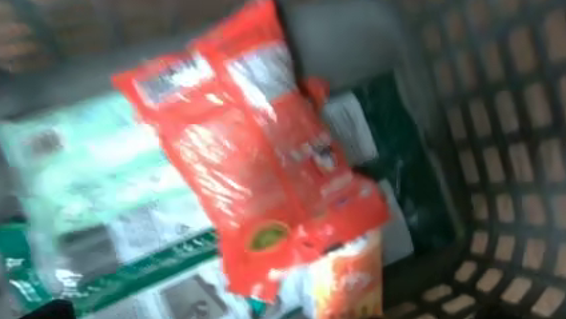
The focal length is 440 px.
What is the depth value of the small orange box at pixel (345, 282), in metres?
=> Around 0.287 metres
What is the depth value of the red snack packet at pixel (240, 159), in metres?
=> Around 0.256 metres
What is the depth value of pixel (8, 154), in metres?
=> Around 0.262 metres
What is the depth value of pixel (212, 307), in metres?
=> Around 0.288 metres
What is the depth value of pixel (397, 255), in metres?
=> Around 0.329 metres
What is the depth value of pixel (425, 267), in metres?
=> Around 0.333 metres
